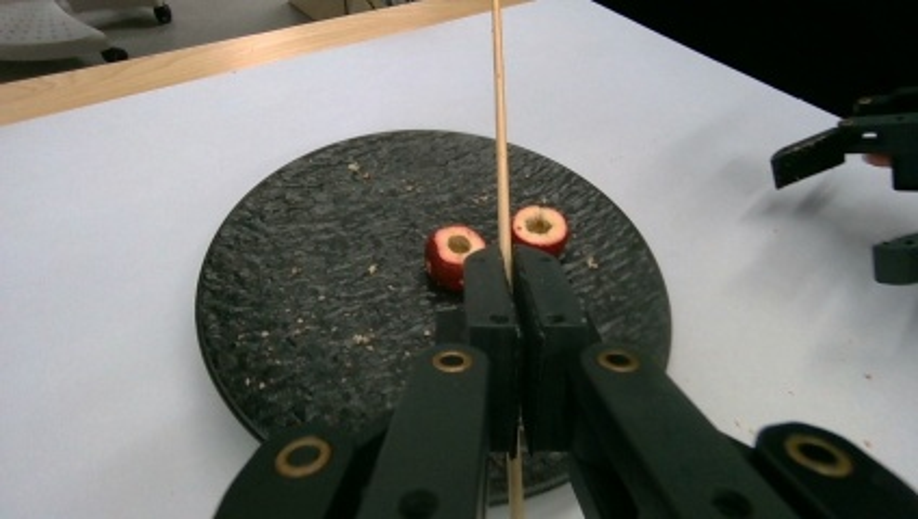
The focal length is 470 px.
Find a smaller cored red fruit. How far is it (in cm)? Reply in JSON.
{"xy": [453, 241], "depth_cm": 22.1}
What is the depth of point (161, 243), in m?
0.234
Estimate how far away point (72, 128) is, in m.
0.282
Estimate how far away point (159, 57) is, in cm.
38.1
